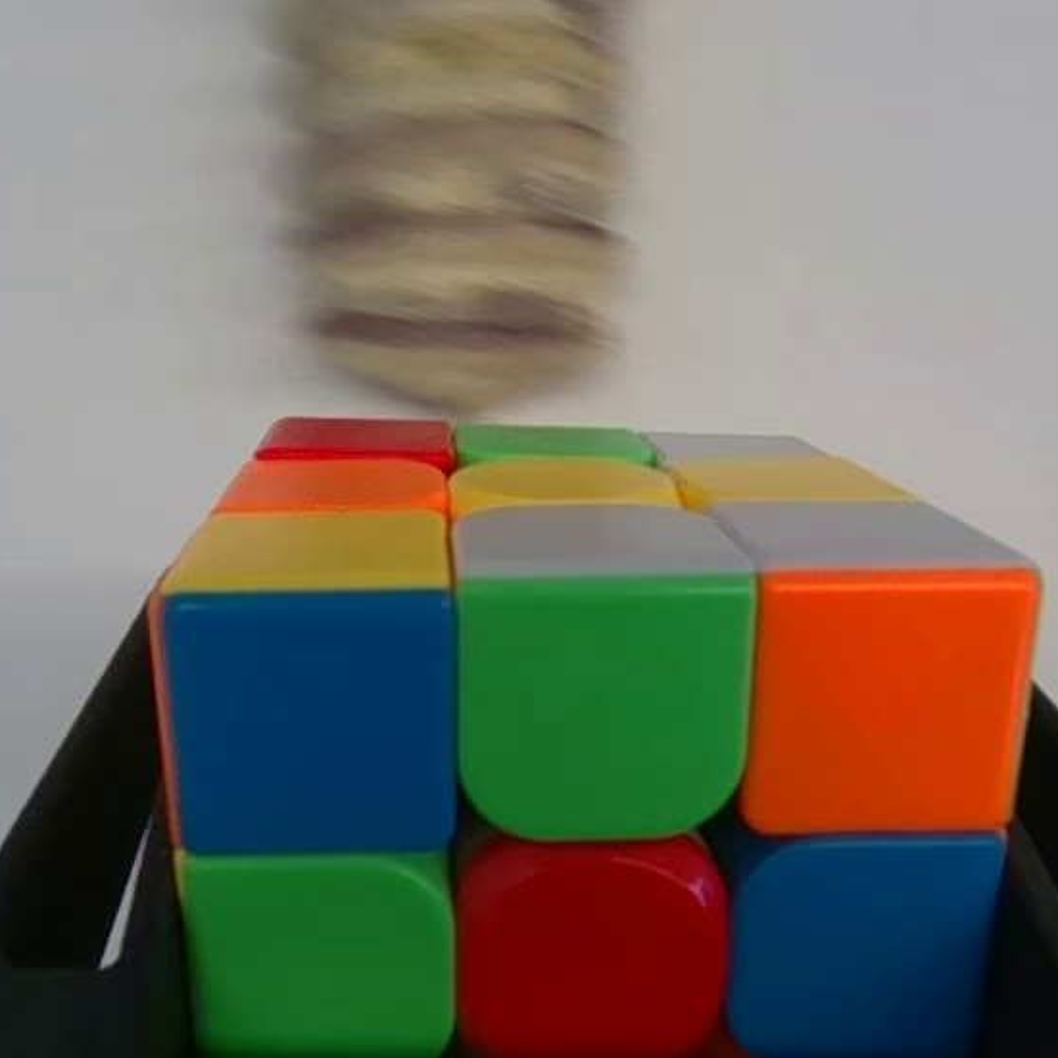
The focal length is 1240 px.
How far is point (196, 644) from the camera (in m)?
0.079
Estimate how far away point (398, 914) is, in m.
0.086
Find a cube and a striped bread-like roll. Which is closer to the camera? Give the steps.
Cube: at (607, 588), depth: about 7.9 cm
Striped bread-like roll: at (463, 70), depth: about 22.6 cm
Comparison: 7.9 < 22.6
Closer: cube
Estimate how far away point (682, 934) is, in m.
0.087
